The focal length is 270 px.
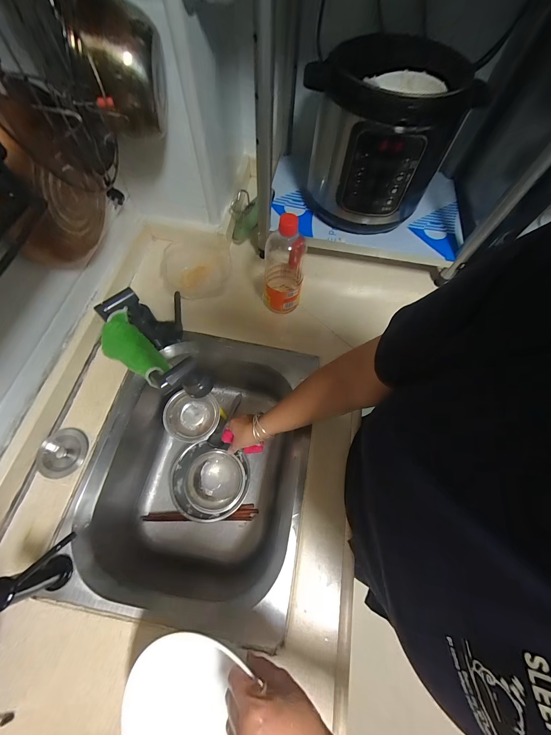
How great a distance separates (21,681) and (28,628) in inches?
2.27

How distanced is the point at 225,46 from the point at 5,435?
2.862 ft

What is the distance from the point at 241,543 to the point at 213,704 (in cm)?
26.8

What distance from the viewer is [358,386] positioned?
37.3 centimetres

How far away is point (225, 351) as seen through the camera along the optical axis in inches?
24.45

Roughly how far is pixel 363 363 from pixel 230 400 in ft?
1.560

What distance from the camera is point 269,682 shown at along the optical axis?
29.1 cm

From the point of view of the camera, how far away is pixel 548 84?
1.852 feet

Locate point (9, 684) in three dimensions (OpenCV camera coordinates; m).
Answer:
(-0.376, 0.447, 0.381)

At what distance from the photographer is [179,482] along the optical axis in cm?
63.7

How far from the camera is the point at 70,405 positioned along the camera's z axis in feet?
1.804

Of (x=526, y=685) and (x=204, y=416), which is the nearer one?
(x=526, y=685)

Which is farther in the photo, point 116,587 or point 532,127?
point 532,127

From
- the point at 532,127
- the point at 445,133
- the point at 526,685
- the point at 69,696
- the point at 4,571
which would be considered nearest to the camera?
the point at 526,685

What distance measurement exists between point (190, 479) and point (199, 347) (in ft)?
0.990

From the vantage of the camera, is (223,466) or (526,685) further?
(223,466)

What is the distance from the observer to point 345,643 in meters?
0.397

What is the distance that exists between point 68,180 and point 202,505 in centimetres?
64.1

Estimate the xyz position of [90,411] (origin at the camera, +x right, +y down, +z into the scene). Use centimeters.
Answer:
(-38.5, 9.1, 56.2)

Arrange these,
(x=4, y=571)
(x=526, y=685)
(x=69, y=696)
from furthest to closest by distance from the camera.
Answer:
(x=4, y=571) > (x=69, y=696) > (x=526, y=685)

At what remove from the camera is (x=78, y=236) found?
0.472 metres

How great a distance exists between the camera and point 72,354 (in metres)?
0.560

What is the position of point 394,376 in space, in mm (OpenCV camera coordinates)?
(138, 11, 313)
